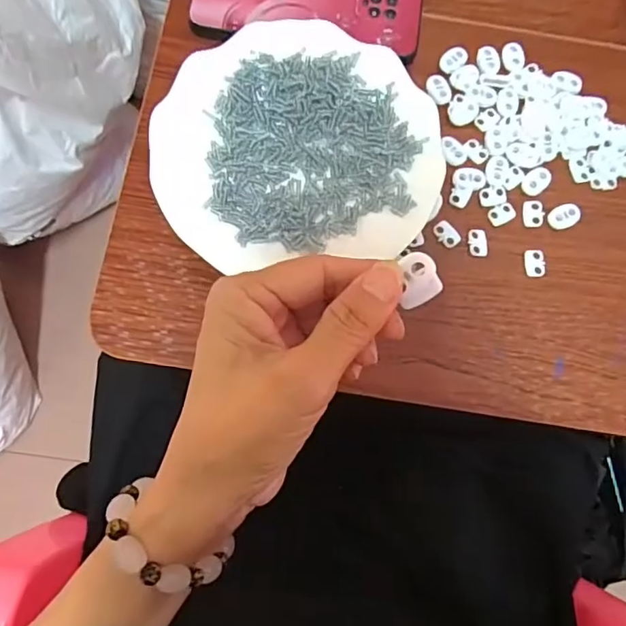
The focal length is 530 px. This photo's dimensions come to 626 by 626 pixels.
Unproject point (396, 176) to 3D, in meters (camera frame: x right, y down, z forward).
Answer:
(0.055, -0.090, 0.349)

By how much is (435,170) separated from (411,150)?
0.022 meters

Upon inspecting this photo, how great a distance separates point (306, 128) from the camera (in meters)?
0.359

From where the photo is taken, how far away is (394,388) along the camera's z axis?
32.6cm

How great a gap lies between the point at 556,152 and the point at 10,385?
73.3 cm

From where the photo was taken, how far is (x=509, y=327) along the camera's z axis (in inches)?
13.66

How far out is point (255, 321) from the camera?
207 mm

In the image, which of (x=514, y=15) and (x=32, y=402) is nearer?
(x=514, y=15)

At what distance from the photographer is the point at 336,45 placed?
366 mm

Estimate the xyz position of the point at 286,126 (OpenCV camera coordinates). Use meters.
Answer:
(-0.018, -0.127, 0.358)

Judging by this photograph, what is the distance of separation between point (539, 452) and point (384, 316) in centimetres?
27.7

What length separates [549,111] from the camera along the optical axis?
373 mm

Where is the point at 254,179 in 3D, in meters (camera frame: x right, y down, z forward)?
(-0.039, -0.089, 0.351)

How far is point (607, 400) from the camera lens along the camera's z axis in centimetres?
33.9

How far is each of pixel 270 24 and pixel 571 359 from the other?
30.6 centimetres

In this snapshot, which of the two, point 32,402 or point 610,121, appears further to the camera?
point 32,402

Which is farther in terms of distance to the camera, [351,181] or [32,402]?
[32,402]

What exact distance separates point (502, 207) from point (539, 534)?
25.1 centimetres

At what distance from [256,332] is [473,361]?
18.4 cm

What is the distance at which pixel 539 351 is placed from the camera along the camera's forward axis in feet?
1.129

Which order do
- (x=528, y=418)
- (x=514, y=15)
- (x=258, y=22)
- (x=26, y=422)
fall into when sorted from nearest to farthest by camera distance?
(x=528, y=418)
(x=258, y=22)
(x=514, y=15)
(x=26, y=422)

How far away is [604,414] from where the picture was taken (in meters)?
0.336

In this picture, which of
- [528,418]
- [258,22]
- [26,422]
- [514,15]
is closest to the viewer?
[528,418]
